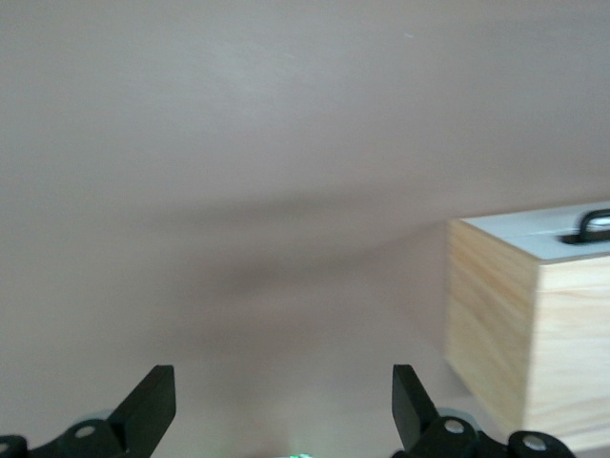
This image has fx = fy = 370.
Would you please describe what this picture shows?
A light wooden box with a pale top and a black handle sits at the right against a plain greyish surface, with two black gripper fingers at the bottom edge.
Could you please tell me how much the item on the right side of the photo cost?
I'm sorry, but the photo can't show what it cost, so I can't tell.
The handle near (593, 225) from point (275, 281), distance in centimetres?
41.7 centimeters.
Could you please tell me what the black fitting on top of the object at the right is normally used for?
Gripping and lifting or pulling
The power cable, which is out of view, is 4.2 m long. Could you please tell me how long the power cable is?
The power cable is 4.2 m long.
